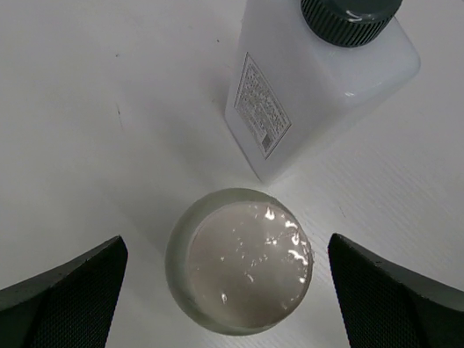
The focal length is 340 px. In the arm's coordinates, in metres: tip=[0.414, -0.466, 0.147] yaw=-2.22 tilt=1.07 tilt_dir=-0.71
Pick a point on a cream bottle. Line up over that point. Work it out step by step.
Cream bottle: at (241, 260)
Going straight down, the gripper lands at: (226, 243)
Gap right in the image ≈ 0.004 m
Gap up in the image ≈ -0.008 m
Image right, in the arm's axes = (cos(yaw), sin(yaw)) = (cos(-2.22), sin(-2.22)) = (-0.605, -0.797)
Image up, in the arm's axes = (-sin(yaw), cos(yaw)) = (0.797, -0.605)
Move = gap right · image right + gap up · image up = 0.004 · (-0.605, -0.797) + (-0.008) · (0.797, -0.605) = (-0.009, 0.002) m
New position = tip + move = (0.414, -0.466) + (-0.009, 0.002) = (0.405, -0.464) m
Length of the move = √((-0.009)² + 0.002²) = 0.009 m
Lined up before moving (within 0.02 m)? 0.009 < 0.02, so yes
